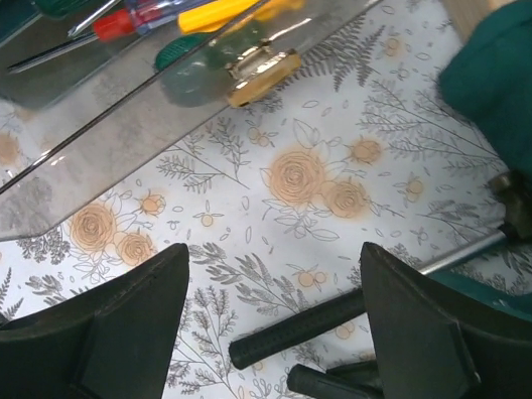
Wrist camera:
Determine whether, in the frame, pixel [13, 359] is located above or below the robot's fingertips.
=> Below.
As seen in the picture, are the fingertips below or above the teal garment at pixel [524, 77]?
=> Below.
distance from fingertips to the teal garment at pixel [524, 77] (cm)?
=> 19.5 centimeters.
